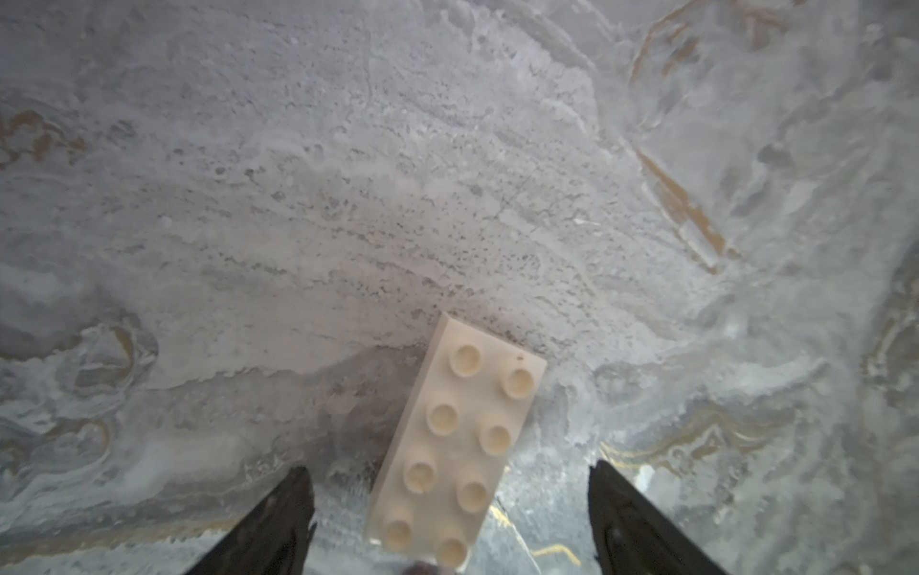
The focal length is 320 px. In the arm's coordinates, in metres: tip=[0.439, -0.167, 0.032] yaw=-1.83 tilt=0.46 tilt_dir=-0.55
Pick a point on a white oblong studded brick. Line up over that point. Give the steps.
White oblong studded brick: at (455, 443)
Going straight down, the gripper lands at: (451, 476)
Error right in the picture ≈ 0.001 m
Error up in the picture ≈ 0.011 m
Picture right, in the arm's axes = (cos(yaw), sin(yaw)) = (cos(-1.83), sin(-1.83)) = (-0.256, -0.967)
Picture up, in the arm's axes = (-sin(yaw), cos(yaw)) = (0.967, -0.256)
Move = error right * picture right + error up * picture up = 0.001 * (-0.256, -0.967) + 0.011 * (0.967, -0.256) = (0.010, -0.004) m
New position = tip + move = (0.439, -0.167) + (0.010, -0.004) = (0.449, -0.171) m
Length of the move = sqrt(0.010^2 + (-0.004)^2) = 0.011 m
Lined up to begin with (within 0.02 m)? 0.011 < 0.02, so yes
